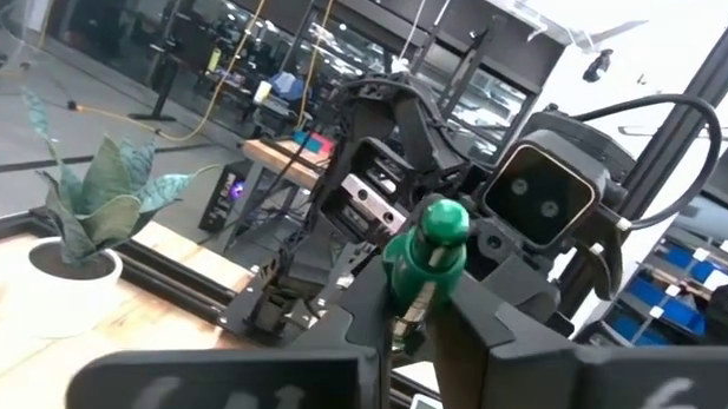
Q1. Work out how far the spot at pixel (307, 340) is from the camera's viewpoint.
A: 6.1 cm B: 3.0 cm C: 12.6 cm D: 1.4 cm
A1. A: 6.1 cm

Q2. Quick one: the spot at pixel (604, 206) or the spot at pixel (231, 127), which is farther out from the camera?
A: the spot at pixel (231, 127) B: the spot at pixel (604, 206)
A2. A: the spot at pixel (231, 127)

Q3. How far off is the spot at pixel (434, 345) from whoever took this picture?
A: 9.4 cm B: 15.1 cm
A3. A: 9.4 cm

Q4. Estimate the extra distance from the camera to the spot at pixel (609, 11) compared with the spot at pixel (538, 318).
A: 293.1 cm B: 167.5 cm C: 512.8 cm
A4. A: 293.1 cm

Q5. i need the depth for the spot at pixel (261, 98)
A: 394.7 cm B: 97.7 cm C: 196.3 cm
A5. A: 394.7 cm

